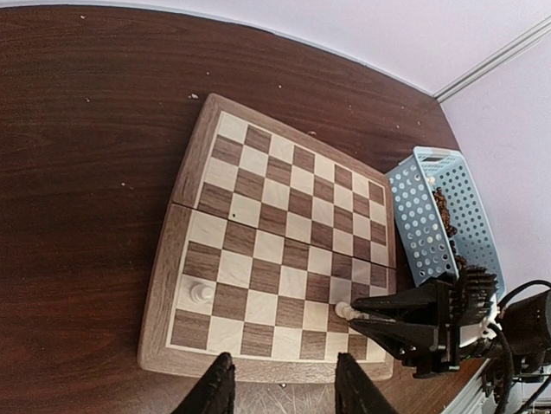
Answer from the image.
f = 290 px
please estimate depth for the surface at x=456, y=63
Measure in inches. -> The camera is 25.4 inches from the surface at x=456, y=63.
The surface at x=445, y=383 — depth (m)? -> About 0.377 metres.
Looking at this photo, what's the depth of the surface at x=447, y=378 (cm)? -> The camera is 38.2 centimetres from the surface at x=447, y=378.
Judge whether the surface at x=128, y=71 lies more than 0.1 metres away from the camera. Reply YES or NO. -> YES
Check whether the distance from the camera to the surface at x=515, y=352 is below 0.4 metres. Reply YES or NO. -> YES
